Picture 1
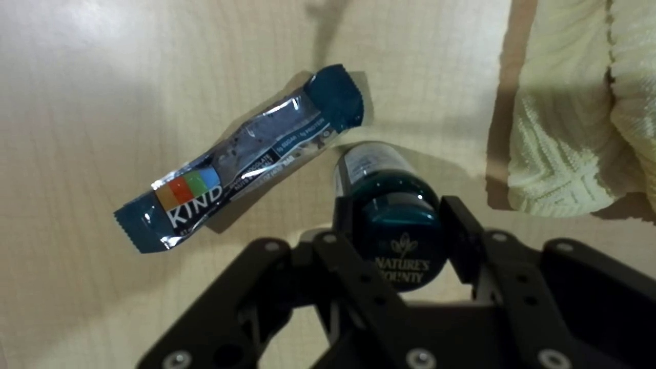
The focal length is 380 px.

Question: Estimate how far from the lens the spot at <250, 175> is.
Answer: 22.4 cm

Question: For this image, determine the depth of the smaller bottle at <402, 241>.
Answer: 15.0 cm

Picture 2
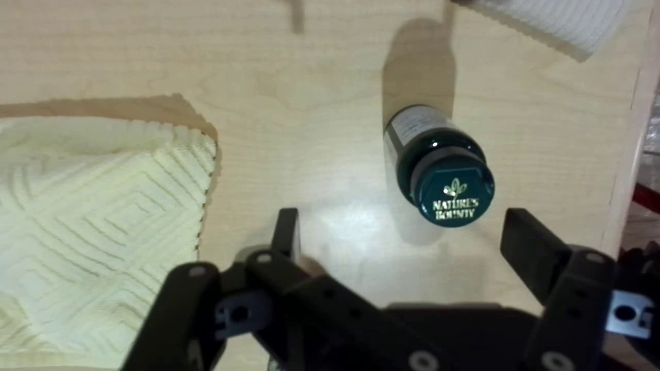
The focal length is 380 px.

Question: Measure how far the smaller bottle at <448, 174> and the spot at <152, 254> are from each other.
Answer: 24.0 cm

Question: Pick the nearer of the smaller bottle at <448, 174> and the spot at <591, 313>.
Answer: the spot at <591, 313>

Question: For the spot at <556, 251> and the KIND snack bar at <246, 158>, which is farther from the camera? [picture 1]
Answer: the KIND snack bar at <246, 158>

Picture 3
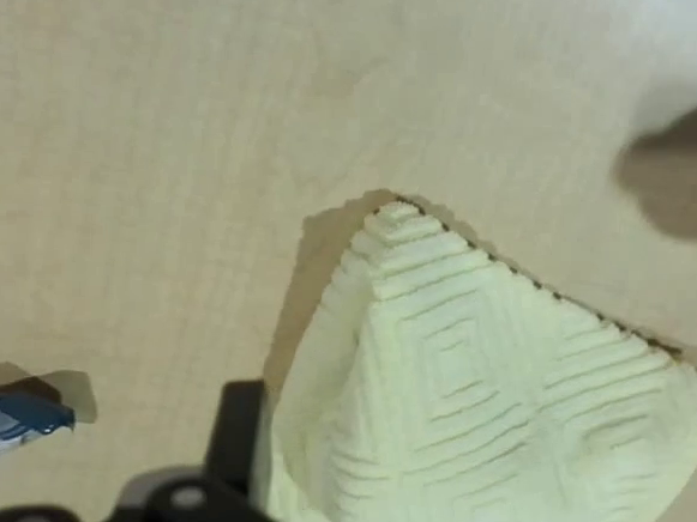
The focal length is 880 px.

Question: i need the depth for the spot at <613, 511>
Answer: 43.8 cm

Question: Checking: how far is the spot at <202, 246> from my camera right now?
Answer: 40.5 cm

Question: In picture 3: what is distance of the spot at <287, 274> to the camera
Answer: 41.6 cm

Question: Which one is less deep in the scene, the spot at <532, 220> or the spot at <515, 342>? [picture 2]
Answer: the spot at <515, 342>

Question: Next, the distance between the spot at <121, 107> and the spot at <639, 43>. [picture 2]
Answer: 37.0 cm

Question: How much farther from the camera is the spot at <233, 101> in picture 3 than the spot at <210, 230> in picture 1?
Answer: 11.1 cm

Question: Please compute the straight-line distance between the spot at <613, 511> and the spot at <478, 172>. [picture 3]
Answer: 18.8 cm

